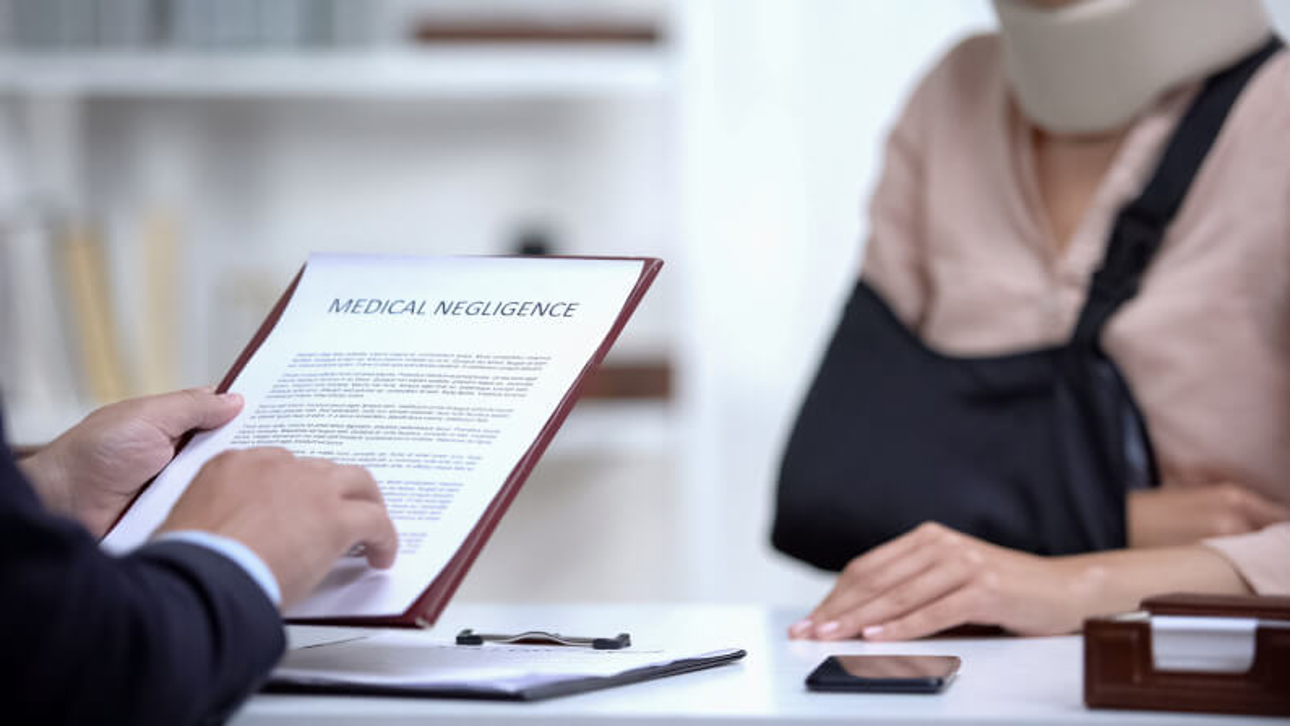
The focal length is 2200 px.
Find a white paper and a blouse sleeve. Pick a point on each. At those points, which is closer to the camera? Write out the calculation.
White paper: pixel (411, 397), depth: about 134.6 cm
Blouse sleeve: pixel (909, 192), depth: about 212.1 cm
Compare the depths: 134.6 < 212.1
Closer to the camera: white paper
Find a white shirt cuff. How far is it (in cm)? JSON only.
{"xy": [234, 556], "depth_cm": 117.5}
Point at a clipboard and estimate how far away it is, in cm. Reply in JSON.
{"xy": [503, 494], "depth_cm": 126.8}
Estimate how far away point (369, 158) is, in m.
3.106
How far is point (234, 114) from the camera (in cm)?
310.2
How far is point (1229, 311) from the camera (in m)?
1.807
